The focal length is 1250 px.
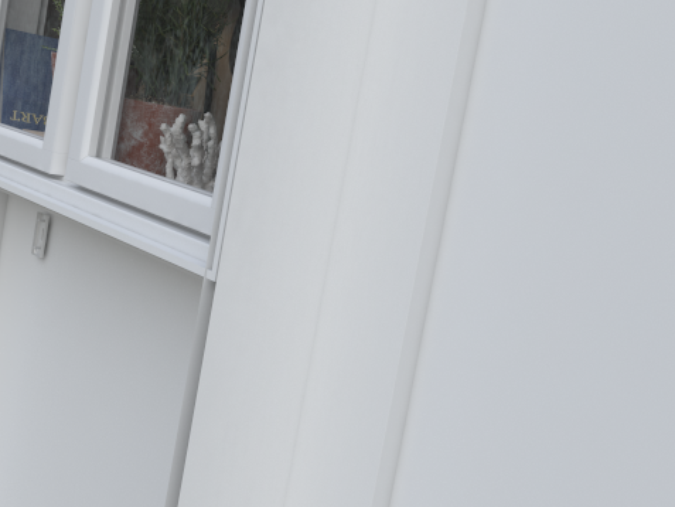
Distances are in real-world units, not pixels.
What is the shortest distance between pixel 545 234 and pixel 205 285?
0.41m

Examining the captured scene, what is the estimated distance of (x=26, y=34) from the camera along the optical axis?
6.77ft

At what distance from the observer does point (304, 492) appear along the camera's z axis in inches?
58.7

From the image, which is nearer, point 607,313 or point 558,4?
point 607,313

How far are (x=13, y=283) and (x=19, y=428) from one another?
27 centimetres

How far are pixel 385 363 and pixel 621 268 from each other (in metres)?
0.33

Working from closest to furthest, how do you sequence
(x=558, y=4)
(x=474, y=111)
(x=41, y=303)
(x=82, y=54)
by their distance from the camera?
1. (x=558, y=4)
2. (x=474, y=111)
3. (x=82, y=54)
4. (x=41, y=303)

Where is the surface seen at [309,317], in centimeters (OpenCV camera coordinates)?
(-3, 8, 149)

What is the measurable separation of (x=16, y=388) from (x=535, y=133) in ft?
4.35

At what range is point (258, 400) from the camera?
1470 mm

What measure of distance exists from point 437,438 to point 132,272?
0.76 m

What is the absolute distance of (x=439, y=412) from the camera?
4.42ft

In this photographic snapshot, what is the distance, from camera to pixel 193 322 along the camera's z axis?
179 centimetres

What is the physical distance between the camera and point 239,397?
4.77ft

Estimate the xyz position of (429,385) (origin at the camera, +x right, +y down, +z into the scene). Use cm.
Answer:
(10, 14, 136)

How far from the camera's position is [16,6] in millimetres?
2107

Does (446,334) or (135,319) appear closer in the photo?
(446,334)

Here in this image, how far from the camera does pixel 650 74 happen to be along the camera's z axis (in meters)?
1.15

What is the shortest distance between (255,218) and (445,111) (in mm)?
249

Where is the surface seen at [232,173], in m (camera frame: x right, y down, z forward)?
(-0.12, -0.09, 1.40)

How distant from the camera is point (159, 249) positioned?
1.52 metres

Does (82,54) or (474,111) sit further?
(82,54)

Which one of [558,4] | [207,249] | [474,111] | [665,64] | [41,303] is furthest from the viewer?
[41,303]
